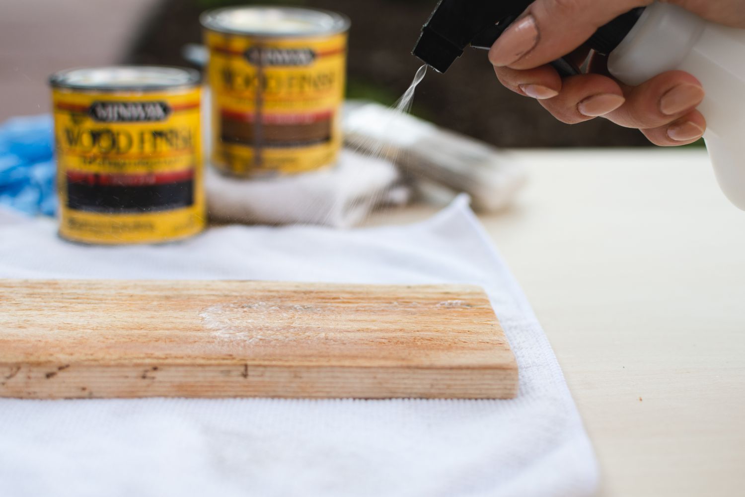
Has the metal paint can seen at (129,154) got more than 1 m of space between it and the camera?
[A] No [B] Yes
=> A
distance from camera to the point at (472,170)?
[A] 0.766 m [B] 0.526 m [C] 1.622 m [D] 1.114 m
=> A
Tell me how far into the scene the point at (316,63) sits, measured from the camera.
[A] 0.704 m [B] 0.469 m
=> A
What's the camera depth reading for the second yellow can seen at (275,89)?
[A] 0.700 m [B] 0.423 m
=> A
